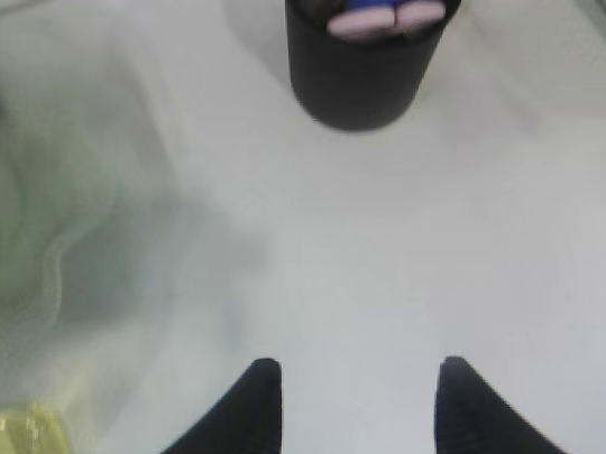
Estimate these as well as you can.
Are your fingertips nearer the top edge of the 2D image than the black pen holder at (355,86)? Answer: No.
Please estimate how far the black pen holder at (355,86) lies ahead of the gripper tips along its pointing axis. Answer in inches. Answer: Roughly 7.3 in.
